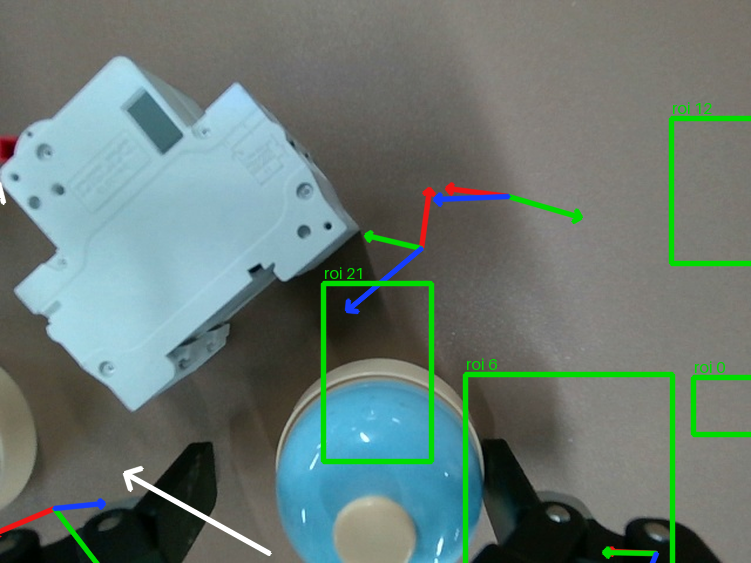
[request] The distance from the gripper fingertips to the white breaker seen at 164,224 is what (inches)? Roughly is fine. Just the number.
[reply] 4
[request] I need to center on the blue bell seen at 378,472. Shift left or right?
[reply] right
